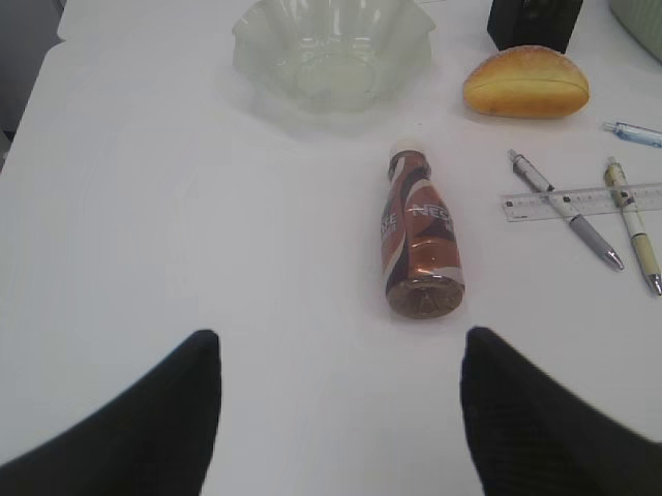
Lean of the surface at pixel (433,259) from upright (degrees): 82
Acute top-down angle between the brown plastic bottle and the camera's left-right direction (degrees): 89
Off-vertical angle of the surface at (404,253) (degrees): 61
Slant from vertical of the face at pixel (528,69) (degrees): 62
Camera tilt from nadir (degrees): 37
